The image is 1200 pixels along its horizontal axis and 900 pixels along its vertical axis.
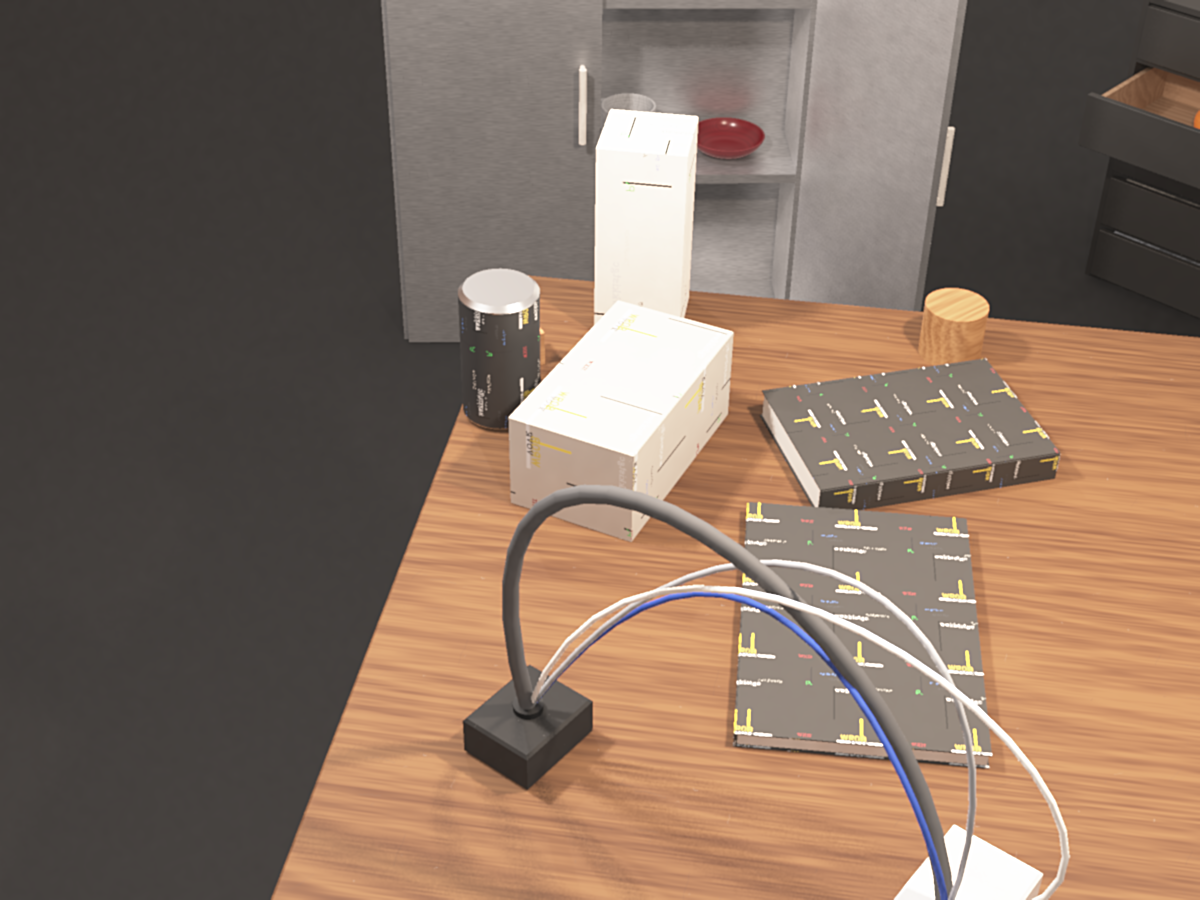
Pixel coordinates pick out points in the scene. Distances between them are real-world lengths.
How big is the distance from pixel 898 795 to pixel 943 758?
44 mm

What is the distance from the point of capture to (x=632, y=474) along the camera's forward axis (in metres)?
1.248

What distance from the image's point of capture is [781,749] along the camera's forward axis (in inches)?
43.99

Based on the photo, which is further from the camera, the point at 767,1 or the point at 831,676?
the point at 767,1

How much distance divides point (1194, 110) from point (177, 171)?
6.275 feet

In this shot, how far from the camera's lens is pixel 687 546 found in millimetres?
1285

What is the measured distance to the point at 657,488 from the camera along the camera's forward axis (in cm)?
130.8

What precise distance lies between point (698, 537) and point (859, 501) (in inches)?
16.59

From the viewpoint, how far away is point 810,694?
1.142 m

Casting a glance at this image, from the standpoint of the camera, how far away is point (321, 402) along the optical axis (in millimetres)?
2708

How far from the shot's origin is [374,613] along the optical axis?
2310mm

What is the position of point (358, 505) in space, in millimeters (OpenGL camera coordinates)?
(-359, -83, -2498)

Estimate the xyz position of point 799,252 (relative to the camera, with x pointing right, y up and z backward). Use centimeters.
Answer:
(32.8, 32.5, -276.4)

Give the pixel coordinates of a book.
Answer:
(903, 572)

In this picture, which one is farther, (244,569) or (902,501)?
(244,569)

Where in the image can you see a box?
(644, 211)

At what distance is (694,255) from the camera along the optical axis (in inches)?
116.56

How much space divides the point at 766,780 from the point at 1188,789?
0.275 m

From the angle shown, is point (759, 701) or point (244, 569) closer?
point (759, 701)
